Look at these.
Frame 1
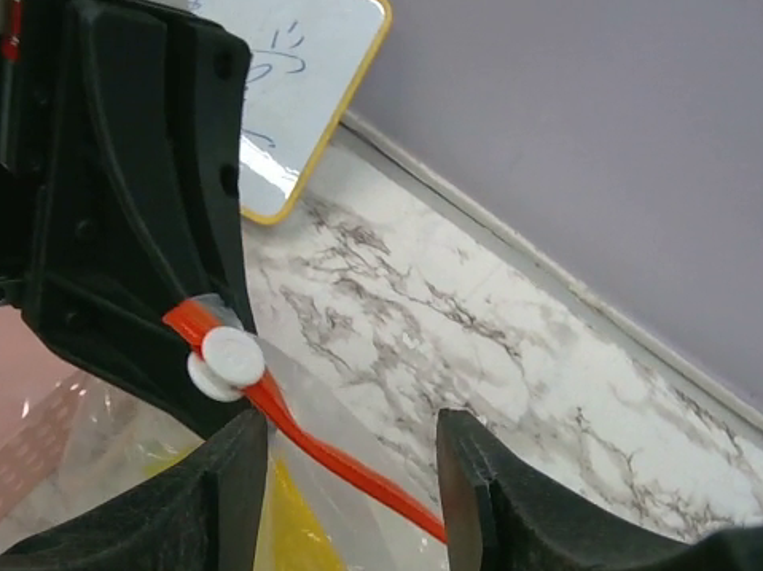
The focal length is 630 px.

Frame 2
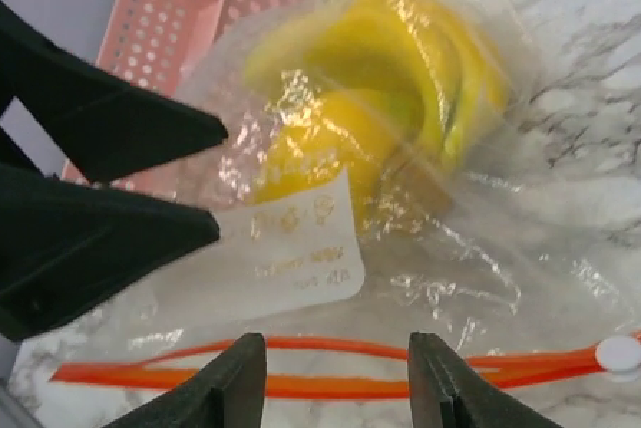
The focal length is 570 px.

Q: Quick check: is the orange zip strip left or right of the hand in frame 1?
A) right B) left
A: B)
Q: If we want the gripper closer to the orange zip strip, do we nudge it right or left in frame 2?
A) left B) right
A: B)
